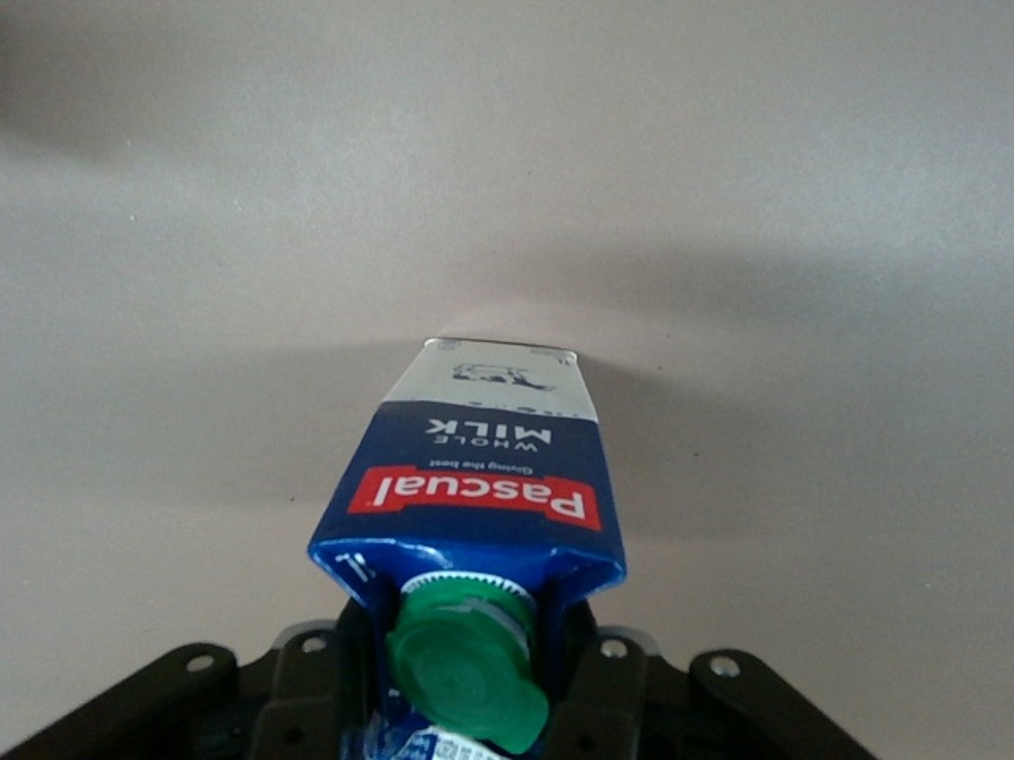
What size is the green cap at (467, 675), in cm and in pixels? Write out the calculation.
True size ≈ 2.9 cm
Edge pixels: (447, 727), (502, 589)
Apparent size = √((502 - 447)² + (727 - 589)²) = 149 px
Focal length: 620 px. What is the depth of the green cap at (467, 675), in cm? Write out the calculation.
Depth = focal length · true size / apparent size = 620 · 2.9 / 149 = 12.1 cm
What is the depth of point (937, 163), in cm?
28.7
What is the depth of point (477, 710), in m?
0.119
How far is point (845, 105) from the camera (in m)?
0.281
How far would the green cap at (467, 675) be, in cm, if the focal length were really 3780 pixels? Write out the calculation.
Depth = focal length · true size / apparent size = 3780 · 2.9 / 149 = 73.6 cm
